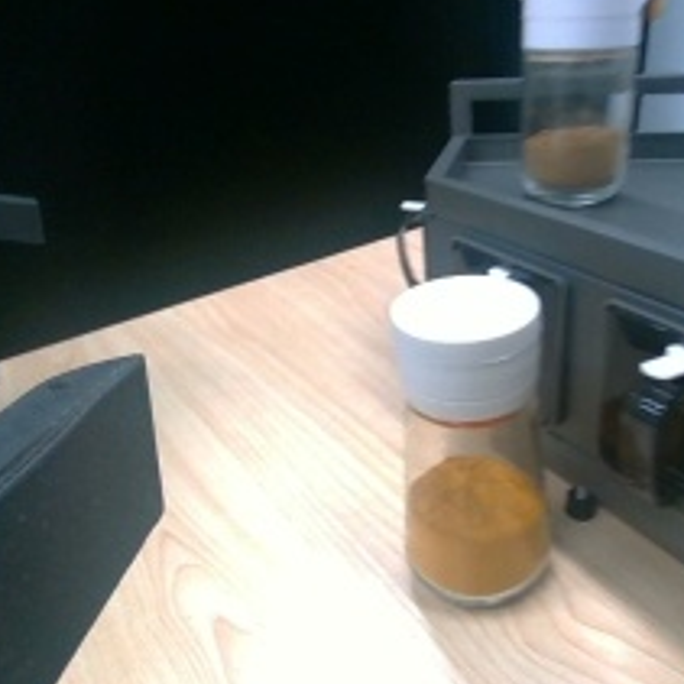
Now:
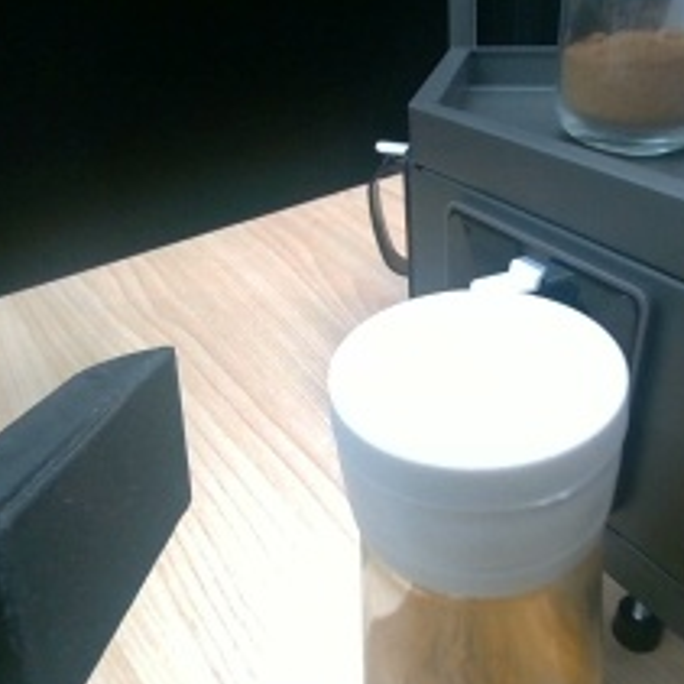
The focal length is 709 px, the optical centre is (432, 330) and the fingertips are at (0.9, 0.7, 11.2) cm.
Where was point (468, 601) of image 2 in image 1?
[463, 424]
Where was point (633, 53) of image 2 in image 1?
[567, 141]
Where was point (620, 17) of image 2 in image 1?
[560, 116]
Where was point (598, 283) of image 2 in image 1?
[538, 278]
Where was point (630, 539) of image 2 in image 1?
[568, 441]
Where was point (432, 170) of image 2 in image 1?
[441, 218]
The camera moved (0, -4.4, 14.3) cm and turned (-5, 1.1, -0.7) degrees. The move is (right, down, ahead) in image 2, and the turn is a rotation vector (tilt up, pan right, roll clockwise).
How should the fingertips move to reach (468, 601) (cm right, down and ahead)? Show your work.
Match in image 1: (463, 424)
Lens distortion: small
Without the rotation = (463, 424) rotated by (5, -1.1, 0.7) degrees = (448, 362)
Shift in y = 362 - 601 = -239 px
Pixels from centre = 362 - 330 = 32 px
Depth = (focal length * move down - pixels from centre * move ahead) / shift = (709 * (-4.4) - 32 * 14.3) / (-239) = (-3119.6 - 457.6) / (-239) = -3577.2 / (-239) = 15.0 cm
Right of the camera = (x - centre x) * depth / focal length = (468 - 432) * 15.0 / 709 = 0.8 cm
Down from the camera = (y - centre y) * depth / focal length = (601 - 330) * 15.0 / 709 = 5.7 cm
From the fingertips = (right, down, depth) - fingertips = (0.8, 5.7, 15.0) - (0.9, 0.7, 11.2) = (-0.1, 5.0, 3.8) cm
Between the fingers? no
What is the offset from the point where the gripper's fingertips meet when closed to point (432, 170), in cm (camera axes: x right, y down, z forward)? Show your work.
Match in image 1: (441, 218)
Lens distortion: small, but the point shifts too little to triangulate reliably
Depth by eye: about 26.0 cm
Right of the camera = (x - centre x) * depth / focal length = (432 - 432) * 26.0 / 709 = 0.0 cm
Down from the camera = (y - centre y) * depth / focal length = (170 - 330) * 26.0 / 709 = -5.9 cm
From the fingertips = (right, down, depth) - fingertips = (0.0, -5.9, 26.0) - (0.9, 0.7, 11.2) = (-0.9, -6.6, 14.8) cm
Between the fingers? no
